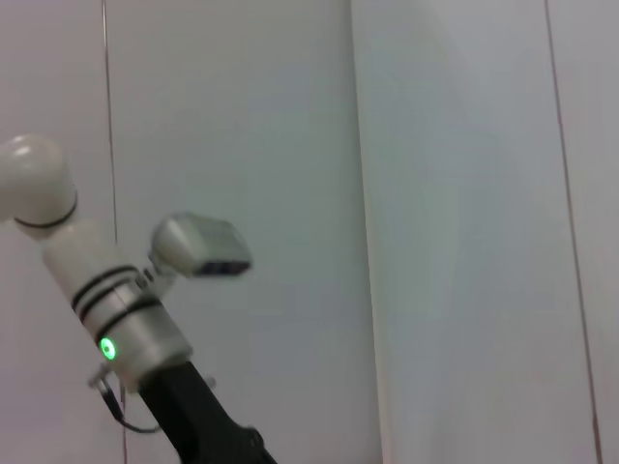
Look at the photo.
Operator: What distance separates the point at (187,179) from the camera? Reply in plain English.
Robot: The camera is separated from the point at (187,179) by 33.8 inches.
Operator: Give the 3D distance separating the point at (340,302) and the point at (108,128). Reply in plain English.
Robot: The straight-line distance between the point at (340,302) and the point at (108,128) is 16.8 inches.
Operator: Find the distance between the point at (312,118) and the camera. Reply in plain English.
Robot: The distance from the camera to the point at (312,118) is 35.6 inches.
